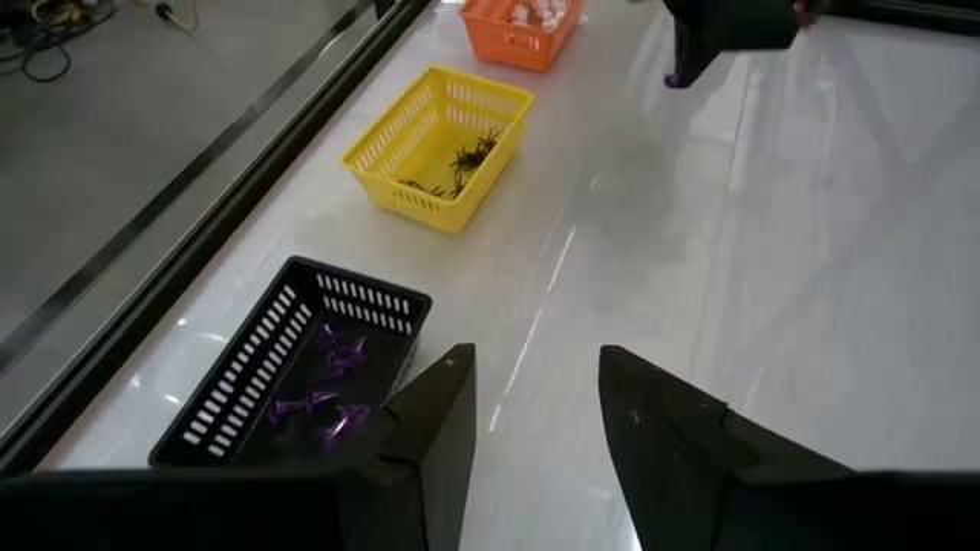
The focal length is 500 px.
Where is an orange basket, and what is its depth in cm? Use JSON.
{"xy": [522, 46], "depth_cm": 53.2}
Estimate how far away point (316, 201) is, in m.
0.457
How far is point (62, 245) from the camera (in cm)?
157.0
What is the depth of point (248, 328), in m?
0.324
